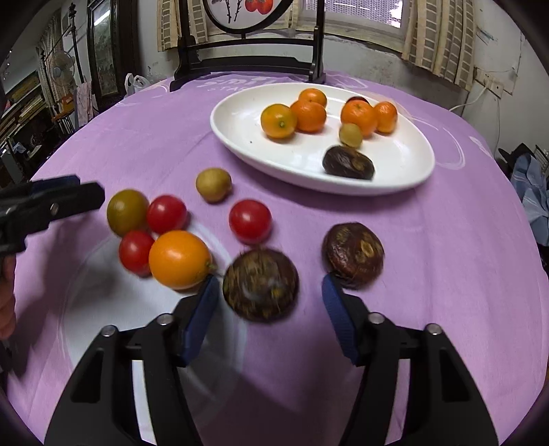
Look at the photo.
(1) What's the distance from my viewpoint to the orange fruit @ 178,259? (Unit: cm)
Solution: 10.0 centimeters
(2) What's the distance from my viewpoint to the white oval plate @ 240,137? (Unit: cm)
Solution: 21.1 centimeters
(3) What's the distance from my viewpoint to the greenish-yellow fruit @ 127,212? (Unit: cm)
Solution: 12.3 centimeters
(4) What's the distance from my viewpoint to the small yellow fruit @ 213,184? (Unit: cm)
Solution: 15.0 centimeters
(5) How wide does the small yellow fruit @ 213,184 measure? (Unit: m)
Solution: 0.027 meters
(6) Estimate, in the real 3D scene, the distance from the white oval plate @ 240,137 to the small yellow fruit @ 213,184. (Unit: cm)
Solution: 8.8 centimeters
